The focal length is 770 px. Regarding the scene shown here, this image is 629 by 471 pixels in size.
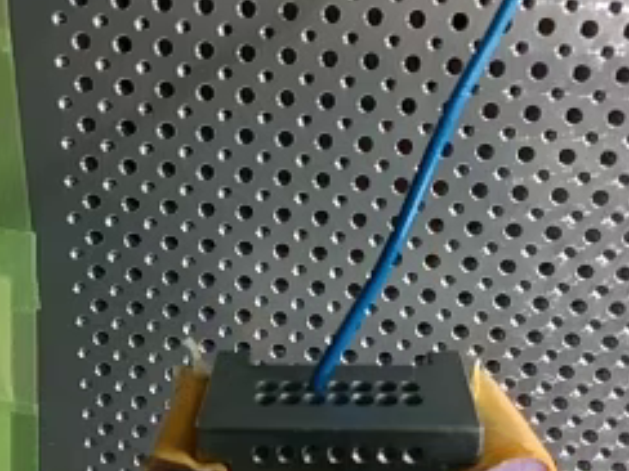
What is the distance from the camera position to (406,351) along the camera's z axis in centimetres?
42.8

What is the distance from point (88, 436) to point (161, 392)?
5.5cm

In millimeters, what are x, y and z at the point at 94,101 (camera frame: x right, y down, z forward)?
(-110, -66, 394)

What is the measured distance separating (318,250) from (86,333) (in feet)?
0.458

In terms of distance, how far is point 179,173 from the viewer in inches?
15.88

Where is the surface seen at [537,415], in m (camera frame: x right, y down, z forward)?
(0.128, 0.104, 0.439)

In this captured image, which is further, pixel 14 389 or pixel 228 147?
pixel 14 389

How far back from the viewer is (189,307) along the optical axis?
42.7cm

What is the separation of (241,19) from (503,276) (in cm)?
18.7

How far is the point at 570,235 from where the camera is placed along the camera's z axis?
0.400m

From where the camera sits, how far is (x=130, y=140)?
39.9cm

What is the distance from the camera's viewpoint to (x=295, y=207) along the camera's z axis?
405 millimetres

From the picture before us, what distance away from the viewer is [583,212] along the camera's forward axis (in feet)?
1.299

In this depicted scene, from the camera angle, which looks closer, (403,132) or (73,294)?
(403,132)

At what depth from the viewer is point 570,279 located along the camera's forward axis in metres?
0.407

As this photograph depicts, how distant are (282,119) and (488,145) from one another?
0.103 metres

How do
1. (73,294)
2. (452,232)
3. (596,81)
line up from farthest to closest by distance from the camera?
(73,294)
(452,232)
(596,81)

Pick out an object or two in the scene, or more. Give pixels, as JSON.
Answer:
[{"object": "dark grey connector", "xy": [341, 405]}, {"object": "blue cable", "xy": [424, 171]}]
